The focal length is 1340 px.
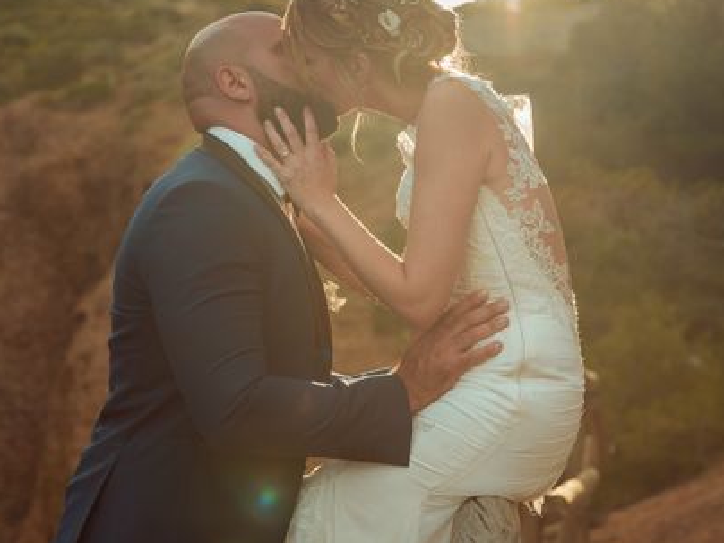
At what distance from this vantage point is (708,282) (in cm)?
1641

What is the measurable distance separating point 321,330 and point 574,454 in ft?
17.9

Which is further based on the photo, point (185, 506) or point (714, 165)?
point (714, 165)

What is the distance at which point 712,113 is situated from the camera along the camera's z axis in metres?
23.8

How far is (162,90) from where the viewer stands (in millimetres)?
30390

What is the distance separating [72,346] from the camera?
23207 mm

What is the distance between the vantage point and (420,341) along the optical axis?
2.61m

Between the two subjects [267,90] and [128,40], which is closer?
[267,90]

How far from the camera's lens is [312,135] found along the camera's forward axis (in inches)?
107

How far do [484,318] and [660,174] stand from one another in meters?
21.4

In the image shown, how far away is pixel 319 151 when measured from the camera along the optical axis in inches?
108

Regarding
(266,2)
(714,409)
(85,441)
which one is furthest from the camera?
(266,2)

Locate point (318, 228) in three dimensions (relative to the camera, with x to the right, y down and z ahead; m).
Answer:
(-0.10, -0.10, 2.96)

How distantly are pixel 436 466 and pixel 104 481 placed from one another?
0.63 m

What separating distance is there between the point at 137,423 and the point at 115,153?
2616cm

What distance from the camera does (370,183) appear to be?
22.3 meters

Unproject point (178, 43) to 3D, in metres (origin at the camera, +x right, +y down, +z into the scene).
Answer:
(-4.87, -6.04, 35.40)

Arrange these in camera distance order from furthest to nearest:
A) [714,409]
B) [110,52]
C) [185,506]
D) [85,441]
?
[110,52] → [85,441] → [714,409] → [185,506]

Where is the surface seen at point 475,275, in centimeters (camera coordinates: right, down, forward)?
(23, 1, 276)

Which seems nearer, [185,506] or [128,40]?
[185,506]

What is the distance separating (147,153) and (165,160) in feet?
2.29

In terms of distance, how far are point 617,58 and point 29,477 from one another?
1443 cm

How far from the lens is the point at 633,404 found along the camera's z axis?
53.2ft
